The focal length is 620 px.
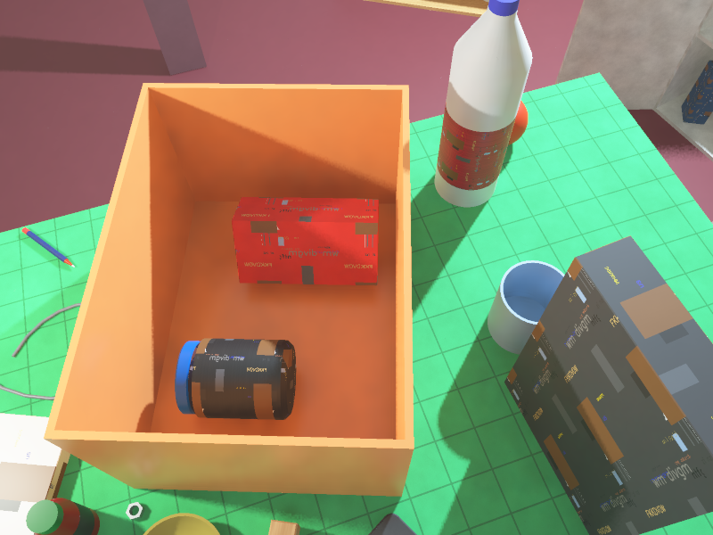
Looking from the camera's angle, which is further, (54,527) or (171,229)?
(171,229)

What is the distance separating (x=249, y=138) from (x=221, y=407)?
32.6cm

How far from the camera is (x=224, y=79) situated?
227.8 cm

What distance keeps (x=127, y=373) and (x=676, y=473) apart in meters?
0.517

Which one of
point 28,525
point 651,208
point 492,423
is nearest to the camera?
point 28,525

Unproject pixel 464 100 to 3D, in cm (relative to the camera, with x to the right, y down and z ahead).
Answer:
(12.4, -19.2, 70.7)

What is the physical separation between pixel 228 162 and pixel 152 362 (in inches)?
10.67

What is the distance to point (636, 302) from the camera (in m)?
0.465

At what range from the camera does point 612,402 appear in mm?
510

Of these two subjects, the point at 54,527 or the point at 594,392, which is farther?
the point at 54,527

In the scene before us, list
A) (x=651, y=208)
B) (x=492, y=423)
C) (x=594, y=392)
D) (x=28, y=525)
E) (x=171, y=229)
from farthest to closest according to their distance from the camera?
(x=651, y=208) > (x=171, y=229) > (x=492, y=423) > (x=28, y=525) > (x=594, y=392)

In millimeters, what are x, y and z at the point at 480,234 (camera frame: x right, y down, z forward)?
(171, -45, 848)

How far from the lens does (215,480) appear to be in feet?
2.075

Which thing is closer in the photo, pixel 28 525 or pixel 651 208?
pixel 28 525

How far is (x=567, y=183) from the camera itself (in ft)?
2.915

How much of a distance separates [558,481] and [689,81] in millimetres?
1921

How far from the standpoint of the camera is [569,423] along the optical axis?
60.7cm

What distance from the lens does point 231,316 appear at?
79.1cm

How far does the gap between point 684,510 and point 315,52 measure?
2165 millimetres

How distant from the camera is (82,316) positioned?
1.816ft

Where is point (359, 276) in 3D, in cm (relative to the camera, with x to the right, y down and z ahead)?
(0.4, 1.2, 77.1)

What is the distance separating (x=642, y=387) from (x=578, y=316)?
77 mm

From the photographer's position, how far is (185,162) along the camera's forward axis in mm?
808
